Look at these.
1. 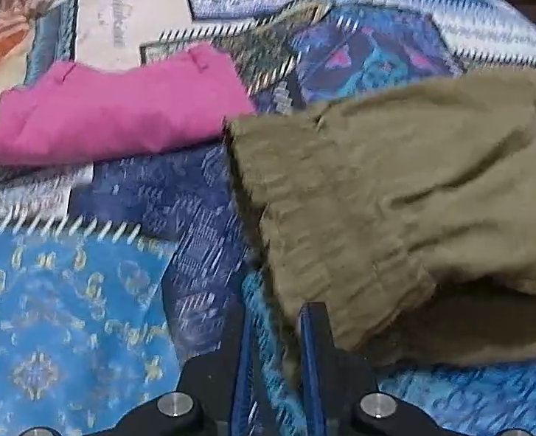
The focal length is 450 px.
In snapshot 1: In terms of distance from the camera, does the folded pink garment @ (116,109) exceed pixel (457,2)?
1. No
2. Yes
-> 1
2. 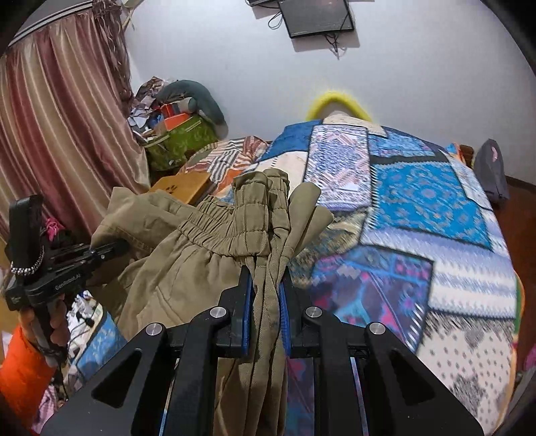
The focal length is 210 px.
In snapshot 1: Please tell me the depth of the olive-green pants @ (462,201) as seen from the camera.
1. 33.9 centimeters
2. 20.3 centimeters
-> 2
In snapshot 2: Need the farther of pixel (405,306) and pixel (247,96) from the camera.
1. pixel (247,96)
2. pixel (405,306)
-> 1
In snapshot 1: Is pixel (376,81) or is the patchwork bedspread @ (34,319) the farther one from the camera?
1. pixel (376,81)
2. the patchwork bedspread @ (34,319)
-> 1
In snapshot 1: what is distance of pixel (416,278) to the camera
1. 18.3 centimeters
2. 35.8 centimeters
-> 1
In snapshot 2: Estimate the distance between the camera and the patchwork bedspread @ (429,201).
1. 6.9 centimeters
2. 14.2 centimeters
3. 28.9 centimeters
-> 3
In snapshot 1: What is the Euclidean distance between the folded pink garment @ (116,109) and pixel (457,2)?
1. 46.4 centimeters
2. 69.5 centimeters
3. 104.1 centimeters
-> 1
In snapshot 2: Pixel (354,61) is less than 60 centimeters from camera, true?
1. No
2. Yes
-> 1
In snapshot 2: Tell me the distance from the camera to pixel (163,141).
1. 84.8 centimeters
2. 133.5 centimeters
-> 2
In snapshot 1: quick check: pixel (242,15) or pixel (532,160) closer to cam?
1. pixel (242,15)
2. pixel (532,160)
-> 2
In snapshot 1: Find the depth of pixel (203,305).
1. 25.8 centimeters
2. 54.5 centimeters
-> 1
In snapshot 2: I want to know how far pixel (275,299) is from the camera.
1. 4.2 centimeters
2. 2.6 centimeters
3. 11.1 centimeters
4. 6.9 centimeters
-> 3
